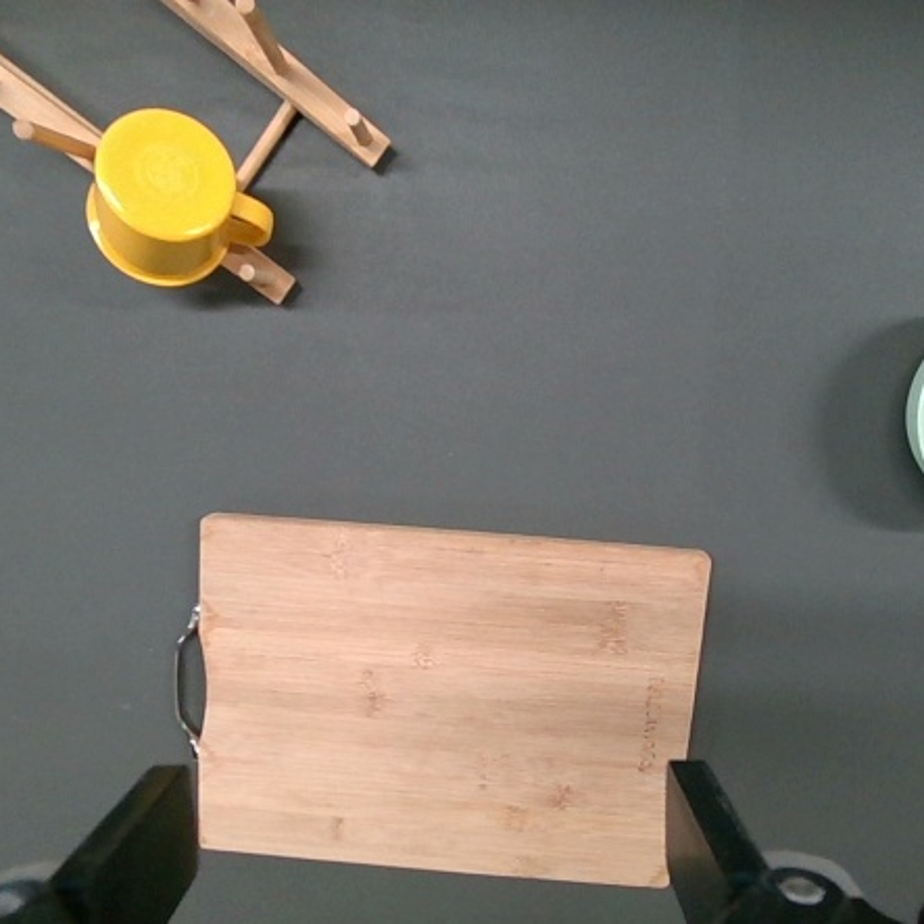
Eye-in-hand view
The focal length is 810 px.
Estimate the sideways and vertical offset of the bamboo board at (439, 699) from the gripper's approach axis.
left by 1 inch and down by 4 inches
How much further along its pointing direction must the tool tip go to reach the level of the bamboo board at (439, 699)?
~14 inches
